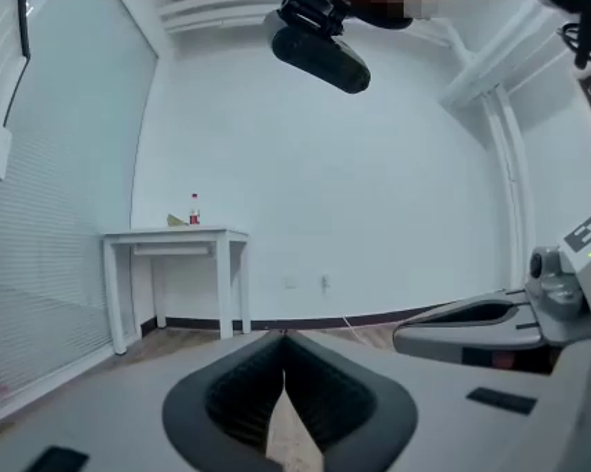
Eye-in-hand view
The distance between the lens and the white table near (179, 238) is 36.4 inches.
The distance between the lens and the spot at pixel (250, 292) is 57.7 inches.
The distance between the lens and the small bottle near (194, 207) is 45.3 inches.
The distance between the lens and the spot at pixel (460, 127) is 63.4 inches.
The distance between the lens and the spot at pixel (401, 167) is 61.3 inches.
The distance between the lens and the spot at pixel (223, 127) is 57.7 inches.
